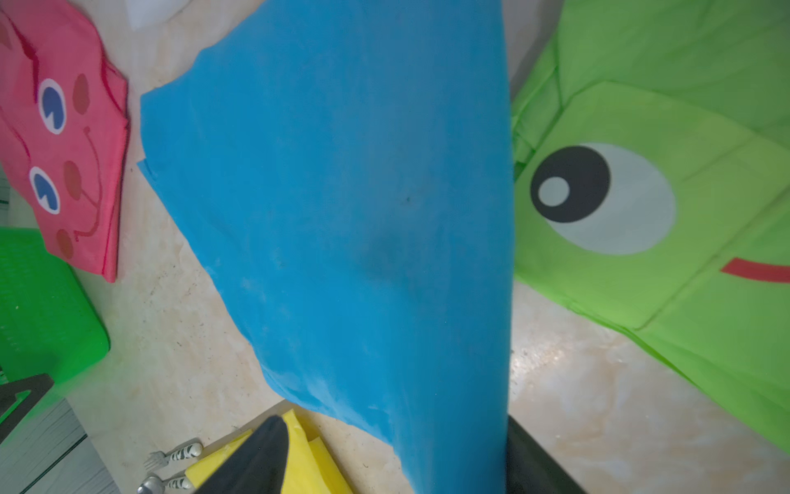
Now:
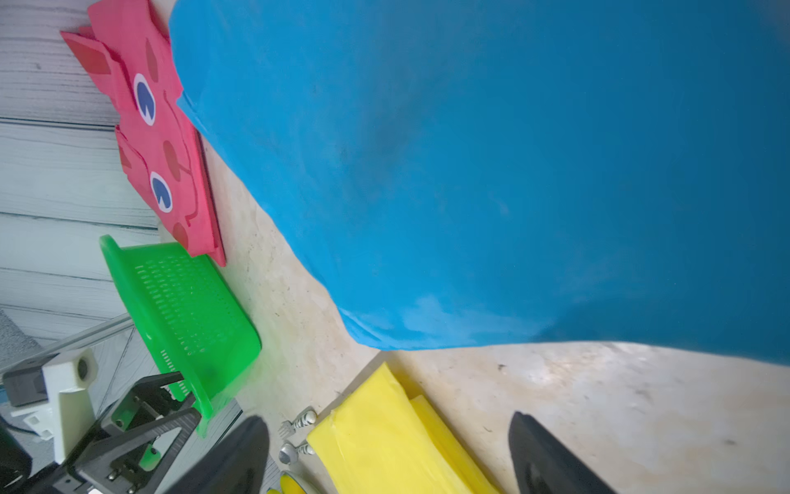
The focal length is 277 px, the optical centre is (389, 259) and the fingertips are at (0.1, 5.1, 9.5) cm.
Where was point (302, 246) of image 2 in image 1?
[235, 305]
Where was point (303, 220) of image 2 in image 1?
[243, 287]
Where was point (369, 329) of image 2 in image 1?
[281, 386]
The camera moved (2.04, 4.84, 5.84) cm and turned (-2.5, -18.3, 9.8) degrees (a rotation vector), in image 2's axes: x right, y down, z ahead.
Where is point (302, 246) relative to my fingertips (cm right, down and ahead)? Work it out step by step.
Match in image 1: (235, 305)
Lens distortion: small, but non-square pixels can throw off triangulation
Estimated depth ~ 20.0 cm
Right of the camera = (x - centre x) * depth / focal length = (302 - 389) * 20.0 / 277 = -6.3 cm
Down from the camera = (y - centre y) * depth / focal length = (246 - 259) * 20.0 / 277 = -0.9 cm
From the fingertips = (right, down, depth) - fingertips = (-6.3, -0.9, 20.0) - (0.1, 5.1, 9.5) = (-6.4, -6.0, 10.5) cm
Between the fingers? no
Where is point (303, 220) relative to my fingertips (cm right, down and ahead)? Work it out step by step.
Match in image 1: (243, 287)
Lens distortion: small
Corrected for the turn = (243, 287) rotated by (2.5, 18.3, -9.8) degrees = (348, 287)
Shift in y = 287 - 220 = 67 px
Pixels from centre = 287 - 259 = 28 px
Depth = (focal length * move down - pixels from centre * move ahead) / shift = (277 * 4.84 - 28 * 5.84) / 67 = (1340.68 - 163.52) / 67 = 1177.16 / 67 = 17.6 cm
Right of the camera = (x - centre x) * depth / focal length = (303 - 389) * 17.6 / 277 = -5.5 cm
Down from the camera = (y - centre y) * depth / focal length = (220 - 259) * 17.6 / 277 = -2.5 cm
From the fingertips = (right, down, depth) - fingertips = (-5.5, -2.5, 17.6) - (0.1, 5.1, 9.5) = (-5.6, -7.6, 8.1) cm
Between the fingers? no
